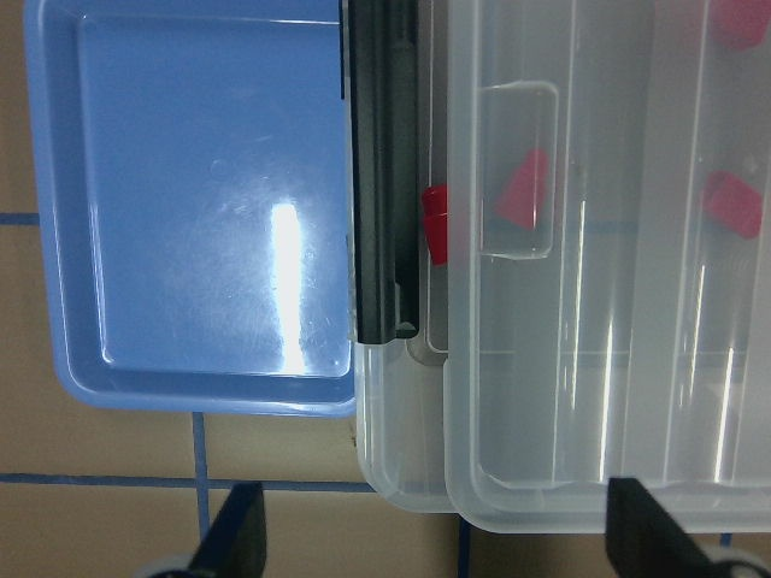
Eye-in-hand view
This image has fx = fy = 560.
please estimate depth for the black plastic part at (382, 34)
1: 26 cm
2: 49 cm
1

